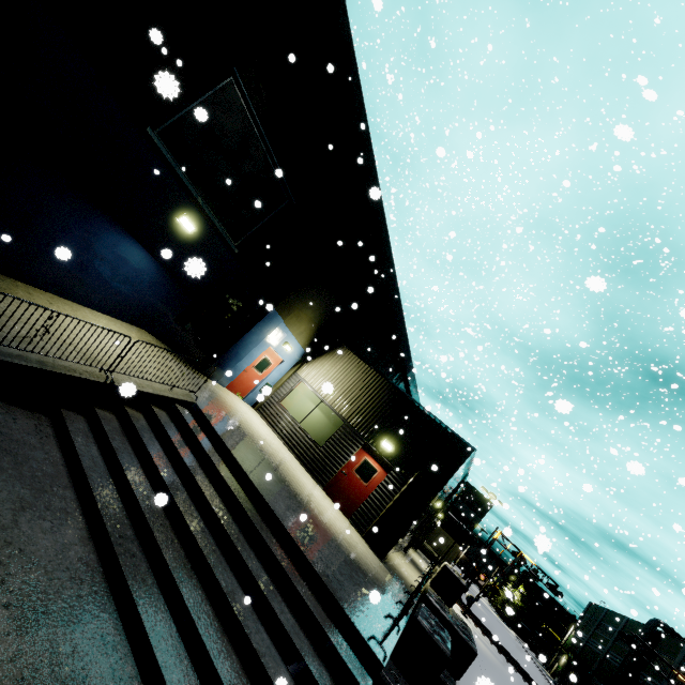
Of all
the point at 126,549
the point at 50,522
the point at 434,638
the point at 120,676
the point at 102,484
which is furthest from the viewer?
the point at 434,638

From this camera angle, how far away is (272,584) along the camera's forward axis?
18.7 ft

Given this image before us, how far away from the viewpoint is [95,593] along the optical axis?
427 cm

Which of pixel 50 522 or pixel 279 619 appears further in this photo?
pixel 279 619

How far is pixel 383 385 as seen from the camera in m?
14.8

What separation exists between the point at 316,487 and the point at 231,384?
210 inches

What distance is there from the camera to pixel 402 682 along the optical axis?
677 centimetres

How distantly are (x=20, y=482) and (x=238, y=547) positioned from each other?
3.25 meters

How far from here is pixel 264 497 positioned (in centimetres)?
711

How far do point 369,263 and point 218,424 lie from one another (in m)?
10.2

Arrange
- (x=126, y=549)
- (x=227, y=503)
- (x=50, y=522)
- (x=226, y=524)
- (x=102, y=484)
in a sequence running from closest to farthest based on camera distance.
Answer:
(x=50, y=522), (x=126, y=549), (x=102, y=484), (x=226, y=524), (x=227, y=503)

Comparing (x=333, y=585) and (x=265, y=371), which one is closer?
(x=333, y=585)

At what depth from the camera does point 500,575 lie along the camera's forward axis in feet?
102

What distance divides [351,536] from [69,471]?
8.23m

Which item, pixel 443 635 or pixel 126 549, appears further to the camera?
pixel 443 635

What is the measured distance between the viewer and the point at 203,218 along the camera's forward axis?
9.81 meters

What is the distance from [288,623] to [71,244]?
29.6 feet

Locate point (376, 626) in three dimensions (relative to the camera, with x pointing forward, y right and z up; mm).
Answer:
(6367, 627, -5283)

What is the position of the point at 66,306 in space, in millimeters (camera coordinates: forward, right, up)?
(8281, -6664, 867)

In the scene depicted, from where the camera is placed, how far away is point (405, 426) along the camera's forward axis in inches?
540

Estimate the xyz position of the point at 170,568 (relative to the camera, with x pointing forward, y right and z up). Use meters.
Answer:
(4.89, -2.45, -3.23)

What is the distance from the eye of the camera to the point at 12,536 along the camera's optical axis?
13.1ft

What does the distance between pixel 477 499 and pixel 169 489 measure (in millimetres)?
46812
